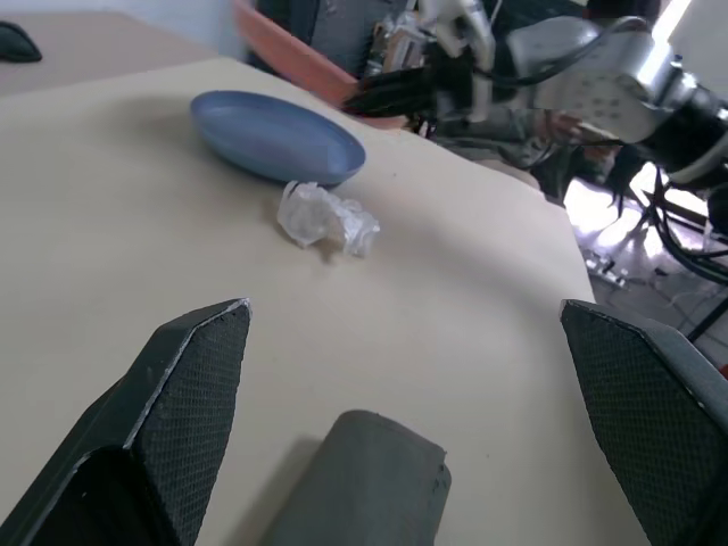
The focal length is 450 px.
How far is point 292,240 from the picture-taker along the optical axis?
0.368 m

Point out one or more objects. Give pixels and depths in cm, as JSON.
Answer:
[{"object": "matching light-blue plastic plate", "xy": [278, 135], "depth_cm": 51.4}]

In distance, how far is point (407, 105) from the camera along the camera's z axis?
1.224 feet

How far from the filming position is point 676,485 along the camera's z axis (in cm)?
6.4

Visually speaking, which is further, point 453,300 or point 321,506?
point 453,300

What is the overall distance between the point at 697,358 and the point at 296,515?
153mm

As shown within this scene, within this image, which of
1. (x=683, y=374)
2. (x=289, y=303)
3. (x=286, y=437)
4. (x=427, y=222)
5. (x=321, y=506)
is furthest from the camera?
(x=427, y=222)

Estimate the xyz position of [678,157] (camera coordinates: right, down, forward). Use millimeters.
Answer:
(247, -93, 347)

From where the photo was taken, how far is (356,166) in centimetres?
48.8

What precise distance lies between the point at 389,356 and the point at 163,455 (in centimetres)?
24.0

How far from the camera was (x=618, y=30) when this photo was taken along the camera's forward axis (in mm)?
323

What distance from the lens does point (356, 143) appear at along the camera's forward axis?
1.731ft

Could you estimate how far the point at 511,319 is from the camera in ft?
1.238

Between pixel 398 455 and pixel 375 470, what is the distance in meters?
0.013

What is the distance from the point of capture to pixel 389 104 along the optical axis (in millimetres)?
377

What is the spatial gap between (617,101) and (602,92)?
1.3 centimetres

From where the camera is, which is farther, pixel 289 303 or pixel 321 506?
pixel 289 303

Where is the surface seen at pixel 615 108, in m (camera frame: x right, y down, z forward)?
(0.191, -0.127, 0.335)
